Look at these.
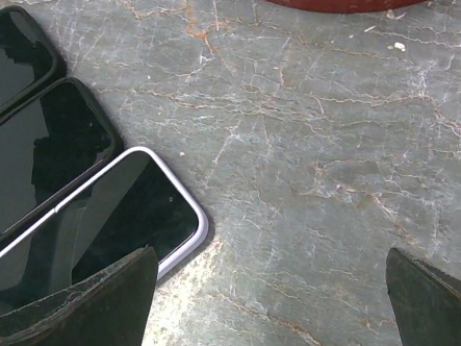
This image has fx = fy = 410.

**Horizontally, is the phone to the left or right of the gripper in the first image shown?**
left

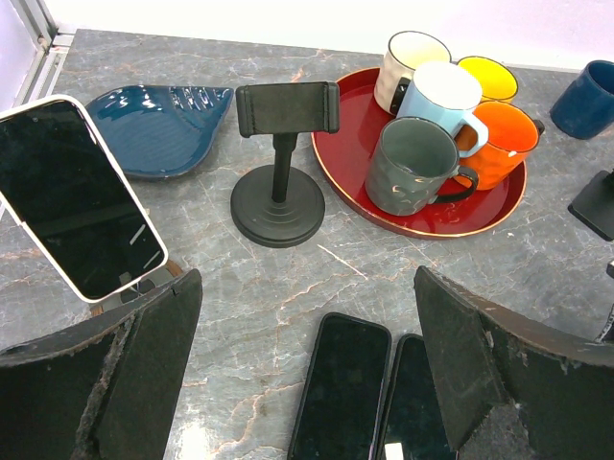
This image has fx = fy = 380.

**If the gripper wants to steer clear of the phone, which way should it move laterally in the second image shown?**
right

